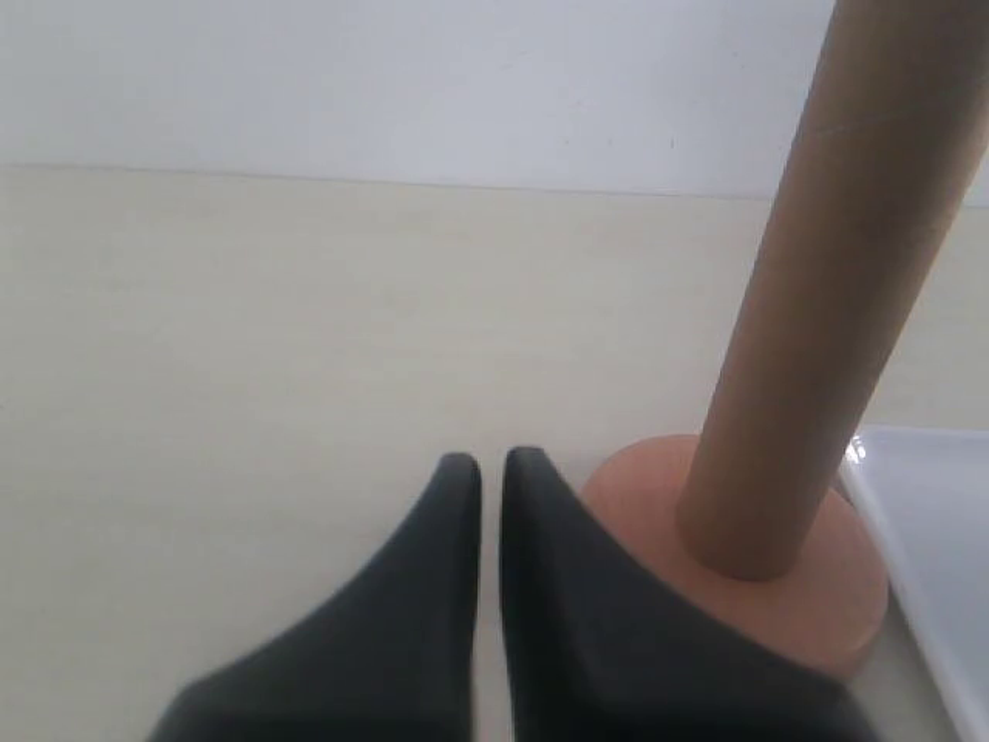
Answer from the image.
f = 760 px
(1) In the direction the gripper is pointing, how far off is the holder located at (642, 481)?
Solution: 7.7 in.
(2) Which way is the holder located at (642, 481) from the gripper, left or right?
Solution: Right.
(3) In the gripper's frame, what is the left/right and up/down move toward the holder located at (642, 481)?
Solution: 2.6 in to the right, 4.3 in down.
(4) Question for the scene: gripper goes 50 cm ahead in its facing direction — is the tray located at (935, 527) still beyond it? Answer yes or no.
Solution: No.
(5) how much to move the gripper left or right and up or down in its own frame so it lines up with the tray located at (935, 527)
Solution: 8.0 in to the right, 5.3 in down.
